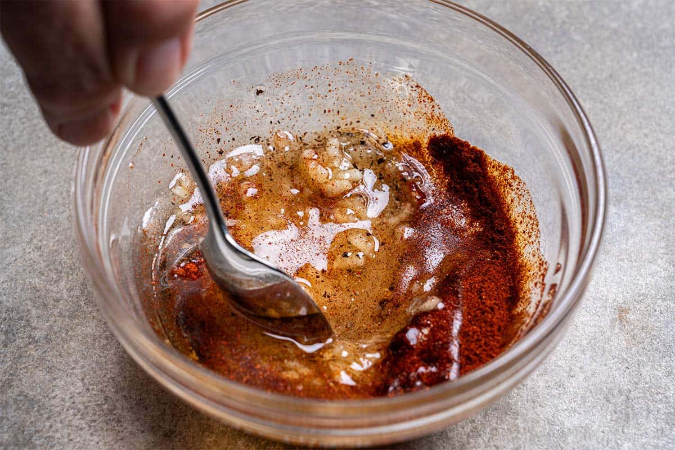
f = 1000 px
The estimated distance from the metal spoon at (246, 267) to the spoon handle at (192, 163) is 42 mm.
